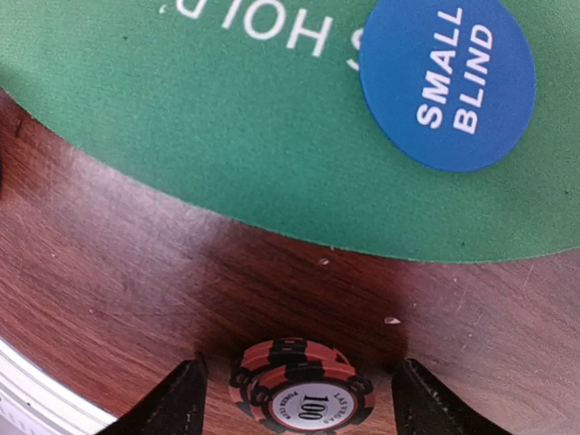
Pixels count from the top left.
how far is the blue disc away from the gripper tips ~9.9 centimetres
